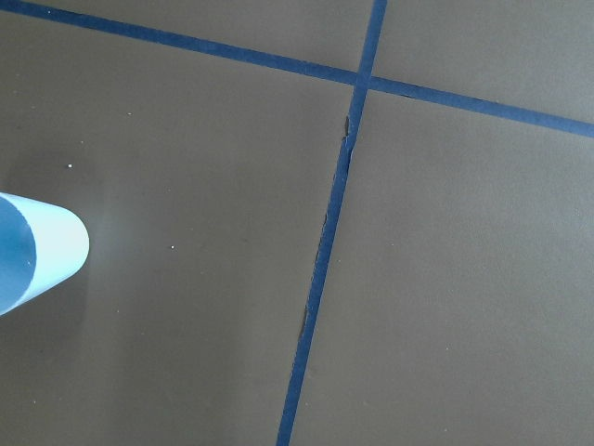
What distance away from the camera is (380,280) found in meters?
0.33

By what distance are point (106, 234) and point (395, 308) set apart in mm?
229

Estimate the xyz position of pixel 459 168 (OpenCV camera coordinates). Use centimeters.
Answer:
(12.3, -4.0, 32.7)

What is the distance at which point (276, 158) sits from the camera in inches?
12.87

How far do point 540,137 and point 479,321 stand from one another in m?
0.15

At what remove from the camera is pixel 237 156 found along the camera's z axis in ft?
1.07

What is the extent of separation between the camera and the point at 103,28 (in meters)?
0.32

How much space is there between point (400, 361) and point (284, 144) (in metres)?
0.19

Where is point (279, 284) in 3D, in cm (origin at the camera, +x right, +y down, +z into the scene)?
(-1.4, 4.9, 33.0)

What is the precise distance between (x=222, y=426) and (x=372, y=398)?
0.12 metres

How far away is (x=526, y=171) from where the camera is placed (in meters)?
0.33

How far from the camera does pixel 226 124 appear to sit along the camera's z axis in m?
0.33

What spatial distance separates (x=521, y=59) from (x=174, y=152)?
0.27 metres

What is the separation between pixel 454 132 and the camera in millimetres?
326

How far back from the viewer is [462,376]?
1.090ft

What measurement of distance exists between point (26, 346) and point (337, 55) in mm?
327

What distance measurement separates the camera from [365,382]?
13.09 inches

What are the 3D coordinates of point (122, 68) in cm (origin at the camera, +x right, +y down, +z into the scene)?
(-13.3, -11.6, 32.5)
